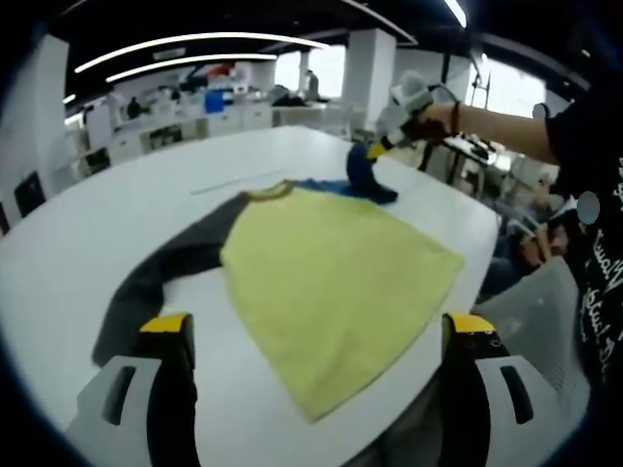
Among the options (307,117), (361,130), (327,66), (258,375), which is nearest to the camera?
(258,375)

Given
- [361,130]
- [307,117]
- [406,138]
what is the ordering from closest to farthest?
[406,138], [307,117], [361,130]

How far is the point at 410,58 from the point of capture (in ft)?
9.797

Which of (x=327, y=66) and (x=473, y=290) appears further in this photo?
(x=327, y=66)

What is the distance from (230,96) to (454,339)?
578.2 cm

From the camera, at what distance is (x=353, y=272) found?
0.310 meters

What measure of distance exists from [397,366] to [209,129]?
2.496 meters

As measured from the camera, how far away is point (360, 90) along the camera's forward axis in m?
3.364

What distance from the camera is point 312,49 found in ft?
13.824

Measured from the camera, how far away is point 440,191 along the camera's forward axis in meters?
0.583

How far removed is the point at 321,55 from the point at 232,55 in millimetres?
2586

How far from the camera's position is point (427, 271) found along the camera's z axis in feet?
1.022

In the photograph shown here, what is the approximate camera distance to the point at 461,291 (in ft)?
0.907

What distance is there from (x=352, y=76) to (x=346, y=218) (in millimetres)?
4306

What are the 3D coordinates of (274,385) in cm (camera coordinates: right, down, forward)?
(-3.8, 15.5, 17.4)

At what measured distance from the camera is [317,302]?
26.4cm

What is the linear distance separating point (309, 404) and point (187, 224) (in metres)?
0.370

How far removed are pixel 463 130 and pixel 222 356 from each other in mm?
487

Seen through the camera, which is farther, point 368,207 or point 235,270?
point 368,207

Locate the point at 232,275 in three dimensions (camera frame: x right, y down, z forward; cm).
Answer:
(-11.5, 6.1, 29.4)

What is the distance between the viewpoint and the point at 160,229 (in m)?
0.354

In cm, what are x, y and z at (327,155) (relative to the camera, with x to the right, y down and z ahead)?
(5.7, -27.9, 72.9)

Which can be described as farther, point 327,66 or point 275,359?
point 327,66
